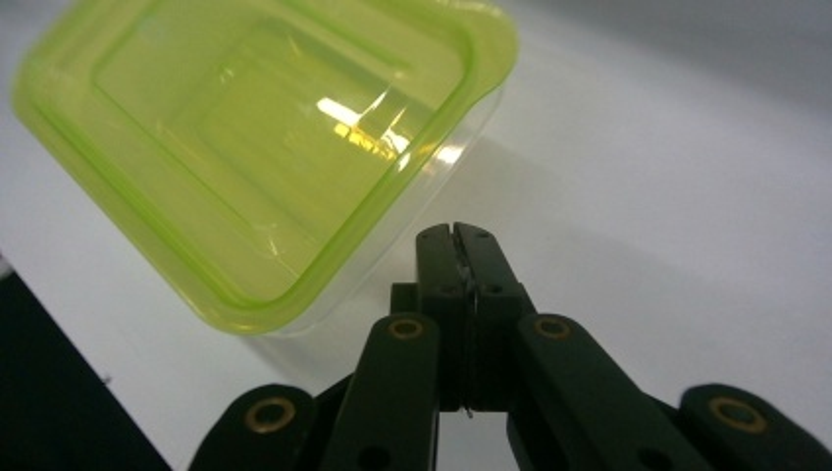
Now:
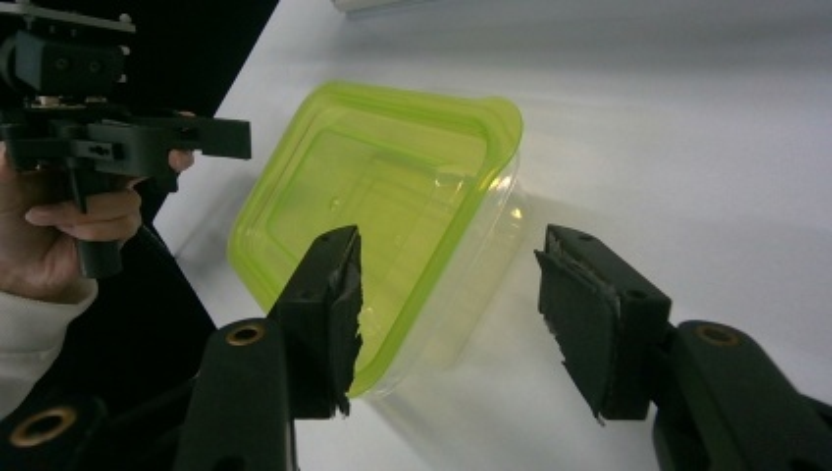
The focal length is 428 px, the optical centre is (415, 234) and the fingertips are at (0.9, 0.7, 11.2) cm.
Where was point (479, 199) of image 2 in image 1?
[446, 132]
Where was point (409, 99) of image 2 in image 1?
out of view
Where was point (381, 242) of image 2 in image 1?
[263, 135]
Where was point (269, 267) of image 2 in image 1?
[86, 130]
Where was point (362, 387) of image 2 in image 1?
[262, 327]
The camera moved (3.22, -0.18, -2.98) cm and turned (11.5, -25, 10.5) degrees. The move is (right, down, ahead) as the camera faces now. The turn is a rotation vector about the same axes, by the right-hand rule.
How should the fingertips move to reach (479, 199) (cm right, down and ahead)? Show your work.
In image 1: (446, 132)
Lens distortion: small
Without the rotation = (446, 132) rotated by (-11.5, 25, -10.5) degrees = (634, 191)
Shift in x = 634 - 479 = 155 px
Pixels from centre = 634 - 415 = 219 px
Depth = (focal length * move right - pixels from centre * move ahead) / shift = (428 * 3.22 - 219 * (-2.98)) / 155 = (1378.16 - (-652.62)) / 155 = 2030.78 / 155 = 13.1 cm
Right of the camera = (x - centre x) * depth / focal length = (479 - 415) * 13.1 / 428 = 2.0 cm
Down from the camera = (y - centre y) * depth / focal length = (199 - 234) * 13.1 / 428 = -1.1 cm
From the fingertips = (right, down, depth) - fingertips = (2.0, -1.1, 13.1) - (0.9, 0.7, 11.2) = (1.1, -1.8, 1.9) cm
Would the fingertips close on that exact spot? no
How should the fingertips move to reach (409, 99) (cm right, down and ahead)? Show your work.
In image 1: out of view, so can't triangulate
Estimated depth: about 17.7 cm
Right of the camera = (x - centre x) * depth / focal length = (409 - 415) * 17.7 / 428 = -0.2 cm
Down from the camera = (y - centre y) * depth / focal length = (99 - 234) * 17.7 / 428 = -5.6 cm
From the fingertips = (right, down, depth) - fingertips = (-0.2, -5.6, 17.7) - (0.9, 0.7, 11.2) = (-1.1, -6.3, 6.5) cm
Would the fingertips close on that exact spot? no
